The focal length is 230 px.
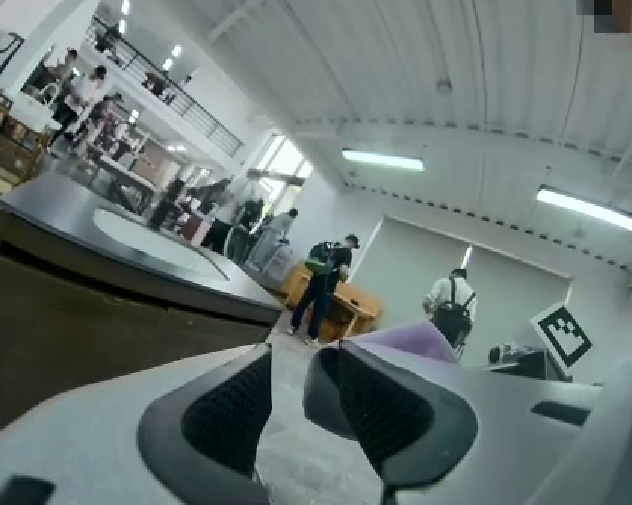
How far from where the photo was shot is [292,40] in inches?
73.22

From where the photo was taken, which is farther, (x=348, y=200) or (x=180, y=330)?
(x=348, y=200)

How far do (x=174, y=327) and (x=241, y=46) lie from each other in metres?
3.377

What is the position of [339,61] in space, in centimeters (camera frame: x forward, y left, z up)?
(192.8, -27.4, 198.9)

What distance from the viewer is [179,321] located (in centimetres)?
50.8

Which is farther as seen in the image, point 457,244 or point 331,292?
point 457,244

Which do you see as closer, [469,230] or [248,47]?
[248,47]

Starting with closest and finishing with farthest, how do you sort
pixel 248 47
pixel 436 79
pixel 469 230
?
pixel 436 79 → pixel 248 47 → pixel 469 230

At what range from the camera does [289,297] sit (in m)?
4.177

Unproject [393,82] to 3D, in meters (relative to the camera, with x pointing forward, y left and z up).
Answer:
(1.891, -0.809, 1.686)

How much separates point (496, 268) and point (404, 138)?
255.8cm

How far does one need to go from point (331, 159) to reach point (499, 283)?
12.060ft

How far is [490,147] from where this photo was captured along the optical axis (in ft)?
5.985

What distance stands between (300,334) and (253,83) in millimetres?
3697

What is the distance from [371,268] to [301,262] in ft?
4.853

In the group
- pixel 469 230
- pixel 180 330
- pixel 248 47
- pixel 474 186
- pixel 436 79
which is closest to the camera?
pixel 180 330

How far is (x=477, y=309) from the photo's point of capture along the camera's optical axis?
3226 mm

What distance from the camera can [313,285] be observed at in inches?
122.81

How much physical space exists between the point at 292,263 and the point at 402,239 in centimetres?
235.5

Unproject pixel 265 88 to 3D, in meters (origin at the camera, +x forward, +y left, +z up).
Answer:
(2.847, 0.731, 2.428)

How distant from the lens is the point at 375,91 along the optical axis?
2125 millimetres

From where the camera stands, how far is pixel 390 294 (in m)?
4.071

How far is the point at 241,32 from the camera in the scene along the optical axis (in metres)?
1.953
